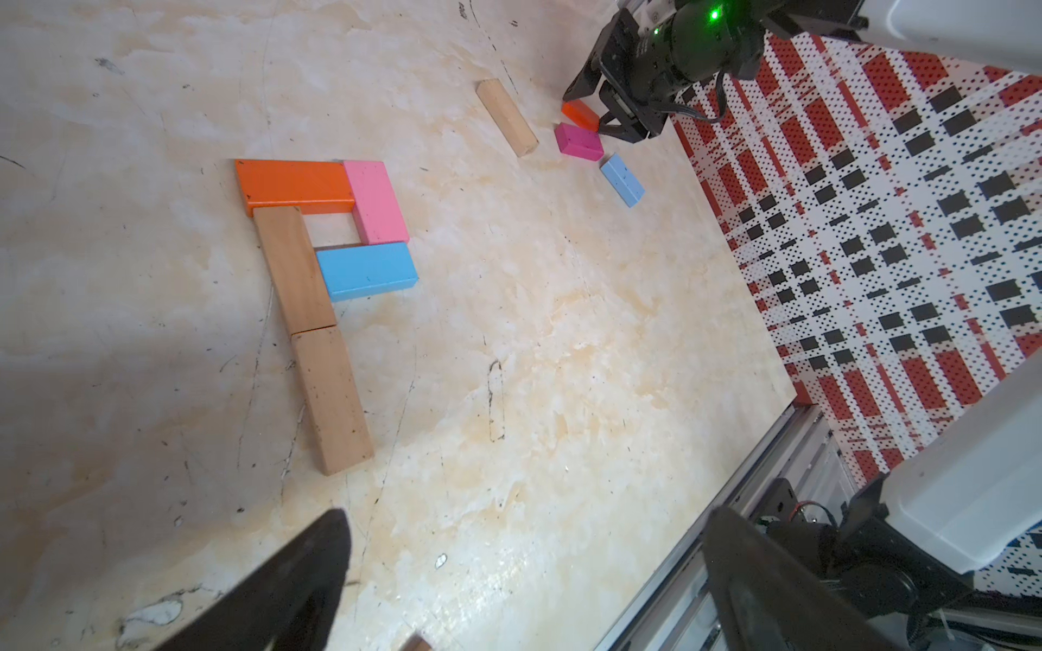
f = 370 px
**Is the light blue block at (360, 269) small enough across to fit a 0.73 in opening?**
No

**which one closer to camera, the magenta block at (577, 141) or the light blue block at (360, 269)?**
The light blue block is in front.

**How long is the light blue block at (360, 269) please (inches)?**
Roughly 2.2 in.

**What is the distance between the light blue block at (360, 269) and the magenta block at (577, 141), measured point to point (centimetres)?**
Just about 29.4 cm.

